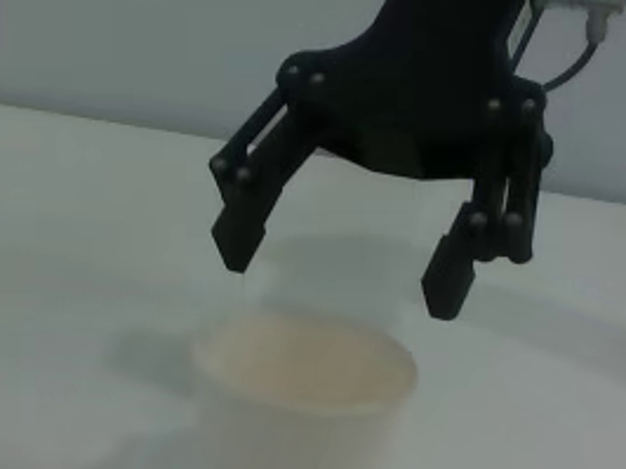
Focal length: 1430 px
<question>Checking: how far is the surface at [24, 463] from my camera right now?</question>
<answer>0.519 m</answer>
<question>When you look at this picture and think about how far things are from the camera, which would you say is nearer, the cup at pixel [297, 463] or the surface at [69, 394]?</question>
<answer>The cup at pixel [297, 463]</answer>
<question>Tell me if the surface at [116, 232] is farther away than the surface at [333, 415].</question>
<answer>Yes</answer>
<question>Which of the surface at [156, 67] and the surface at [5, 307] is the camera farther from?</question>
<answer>The surface at [156, 67]</answer>
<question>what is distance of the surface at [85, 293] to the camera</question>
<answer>0.669 m</answer>
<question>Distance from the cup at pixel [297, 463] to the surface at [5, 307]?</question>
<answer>0.255 m</answer>
